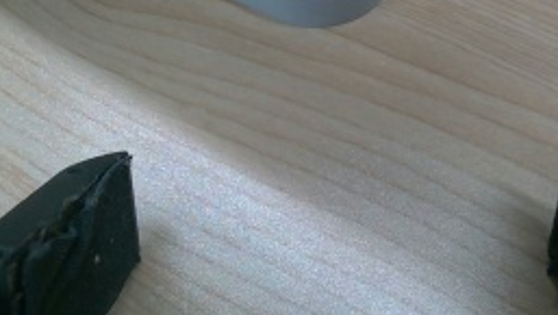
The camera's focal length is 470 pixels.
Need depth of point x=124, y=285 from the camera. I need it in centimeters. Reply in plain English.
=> Along the camera's viewing axis, point x=124, y=285 is 9.8 centimeters out.
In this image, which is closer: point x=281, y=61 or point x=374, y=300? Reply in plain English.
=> Between point x=374, y=300 and point x=281, y=61, the nearer to the camera turns out to be point x=374, y=300.
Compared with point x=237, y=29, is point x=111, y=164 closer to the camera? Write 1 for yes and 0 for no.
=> 1
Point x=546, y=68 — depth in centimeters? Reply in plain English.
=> The depth of point x=546, y=68 is 11.6 centimeters.
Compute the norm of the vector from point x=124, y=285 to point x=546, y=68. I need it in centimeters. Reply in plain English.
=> The distance from point x=124, y=285 to point x=546, y=68 is 11.2 centimeters.
